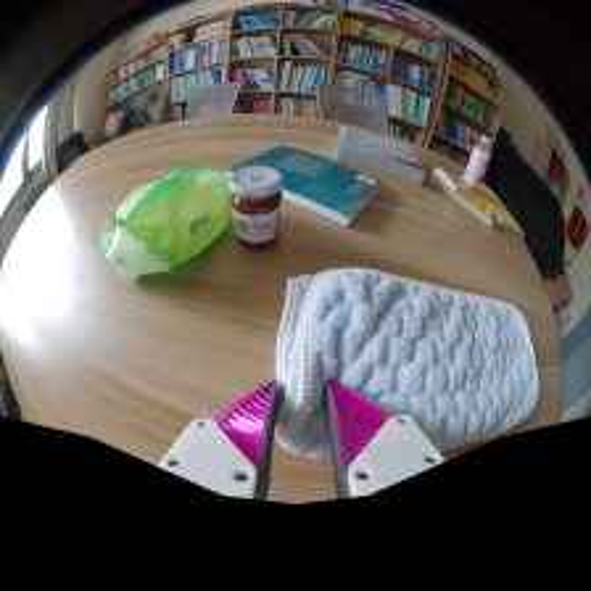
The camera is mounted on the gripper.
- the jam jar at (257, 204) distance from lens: 21.8 cm.
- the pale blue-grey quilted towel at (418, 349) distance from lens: 17.8 cm.
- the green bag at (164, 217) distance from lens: 22.1 cm.
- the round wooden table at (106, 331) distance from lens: 19.9 cm.
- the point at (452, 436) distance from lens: 13.3 cm.
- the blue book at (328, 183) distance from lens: 34.9 cm.
